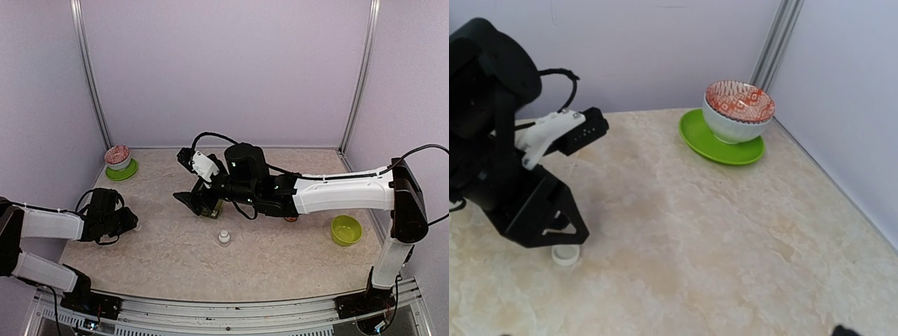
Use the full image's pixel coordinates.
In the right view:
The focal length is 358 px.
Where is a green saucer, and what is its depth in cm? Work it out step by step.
Pixel: (722, 146)
Edge pixels: (679, 123), (759, 158)
Apparent size = sqrt((759 - 679)^2 + (158 - 123)^2) = 87 px
Actual size ≈ 14.5 cm
Depth = focal length * actual size / apparent size = 358 * 14.5 / 87 = 59.7 cm
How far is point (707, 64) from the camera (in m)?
0.689
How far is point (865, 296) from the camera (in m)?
0.423
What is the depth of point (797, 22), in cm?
65.9
